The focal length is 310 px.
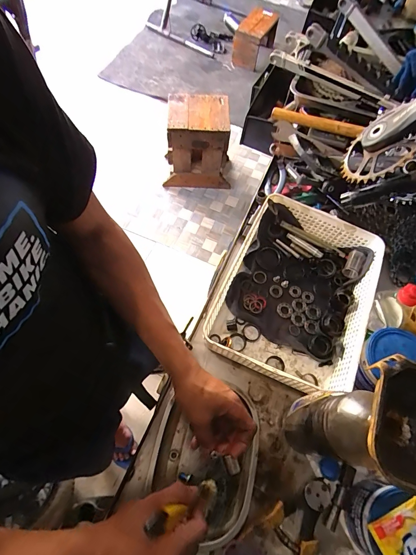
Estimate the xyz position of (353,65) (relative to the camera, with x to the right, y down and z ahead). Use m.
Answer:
(0.330, -0.482, 0.709)

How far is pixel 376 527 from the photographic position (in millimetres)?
388

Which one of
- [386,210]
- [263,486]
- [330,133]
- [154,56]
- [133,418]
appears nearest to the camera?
[263,486]

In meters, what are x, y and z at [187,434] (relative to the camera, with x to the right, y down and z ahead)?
(-0.032, 0.252, 0.503)

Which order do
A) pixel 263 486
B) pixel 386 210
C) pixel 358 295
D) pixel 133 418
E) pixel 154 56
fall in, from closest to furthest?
pixel 263 486
pixel 358 295
pixel 386 210
pixel 133 418
pixel 154 56

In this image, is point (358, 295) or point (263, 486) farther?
point (358, 295)

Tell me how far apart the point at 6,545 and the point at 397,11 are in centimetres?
167.3

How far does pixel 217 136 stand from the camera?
5.008 feet

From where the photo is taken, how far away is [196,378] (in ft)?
1.401

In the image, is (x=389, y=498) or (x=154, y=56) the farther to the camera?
(x=154, y=56)

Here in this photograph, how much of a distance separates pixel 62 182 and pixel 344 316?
1.680 ft

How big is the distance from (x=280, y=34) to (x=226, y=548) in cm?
289.7

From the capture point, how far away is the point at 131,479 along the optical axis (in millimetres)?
476

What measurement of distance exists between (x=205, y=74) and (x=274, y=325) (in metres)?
2.323

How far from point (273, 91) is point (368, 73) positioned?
0.404 meters

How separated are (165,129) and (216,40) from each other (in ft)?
3.046

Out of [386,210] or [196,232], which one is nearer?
[386,210]

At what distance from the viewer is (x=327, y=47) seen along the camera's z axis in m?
0.715

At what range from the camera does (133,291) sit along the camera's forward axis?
1.434 feet

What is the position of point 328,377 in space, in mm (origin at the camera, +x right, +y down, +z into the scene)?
(213, 176, 552)

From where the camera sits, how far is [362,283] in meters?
0.604

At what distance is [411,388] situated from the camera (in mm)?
277

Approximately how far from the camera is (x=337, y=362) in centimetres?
54.5
